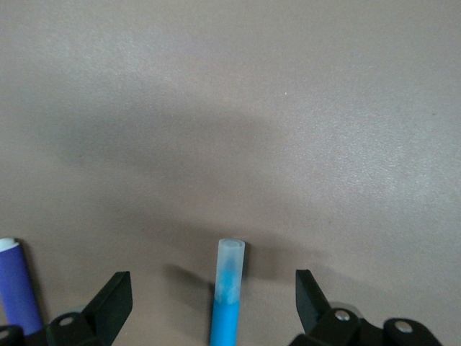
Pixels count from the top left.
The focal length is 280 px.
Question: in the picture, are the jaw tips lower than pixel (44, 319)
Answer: No.

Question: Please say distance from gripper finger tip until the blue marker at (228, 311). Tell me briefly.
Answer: The blue marker at (228, 311) sits 21 millimeters from the gripper's fingertips.

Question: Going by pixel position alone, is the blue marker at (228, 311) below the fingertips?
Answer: Yes.

